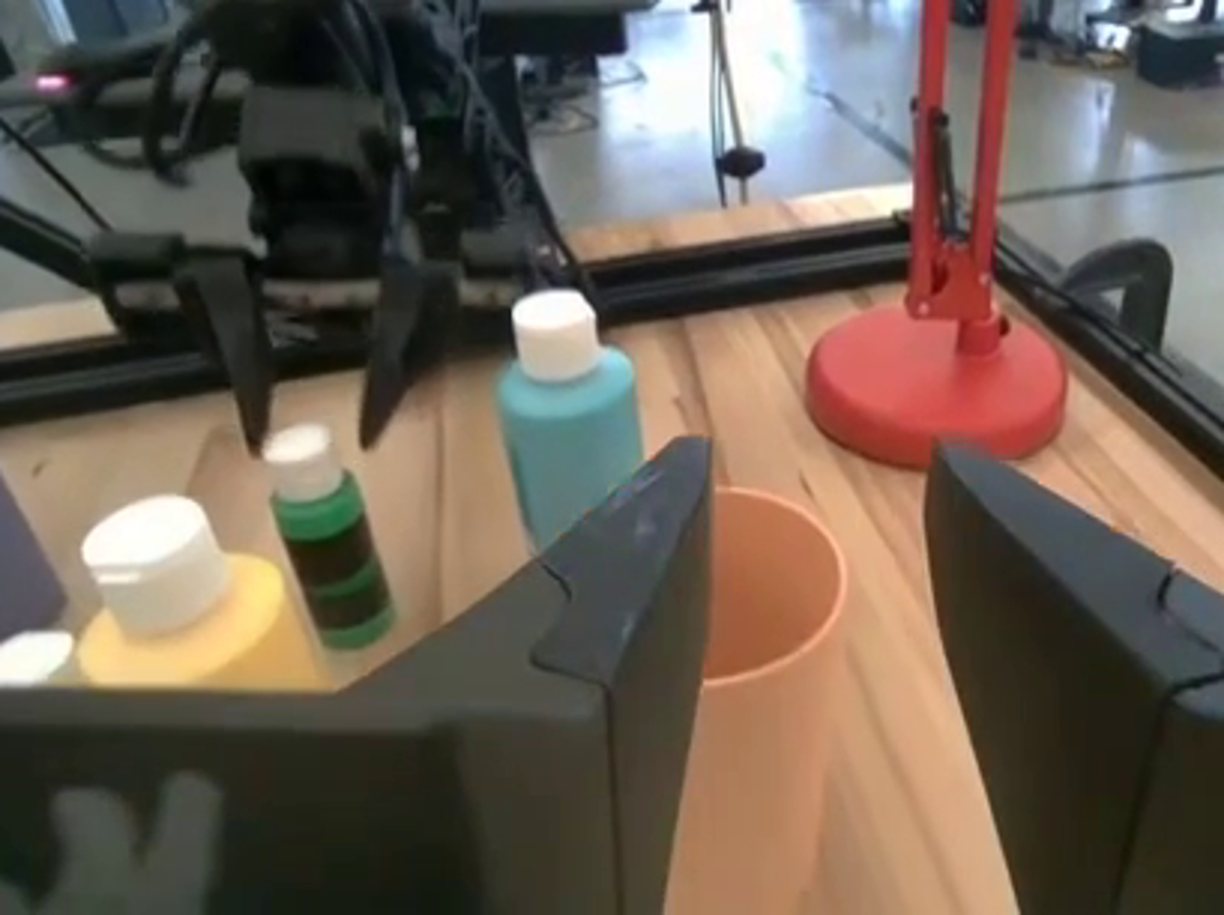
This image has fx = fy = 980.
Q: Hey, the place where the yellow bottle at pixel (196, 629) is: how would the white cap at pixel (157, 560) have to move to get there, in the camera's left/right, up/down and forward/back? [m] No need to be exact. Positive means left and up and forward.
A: [0.00, -0.02, 0.01]
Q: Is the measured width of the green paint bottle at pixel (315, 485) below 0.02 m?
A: No.
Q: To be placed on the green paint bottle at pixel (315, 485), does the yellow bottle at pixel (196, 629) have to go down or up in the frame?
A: up
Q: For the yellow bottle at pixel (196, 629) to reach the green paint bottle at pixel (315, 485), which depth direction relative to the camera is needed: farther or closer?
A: farther
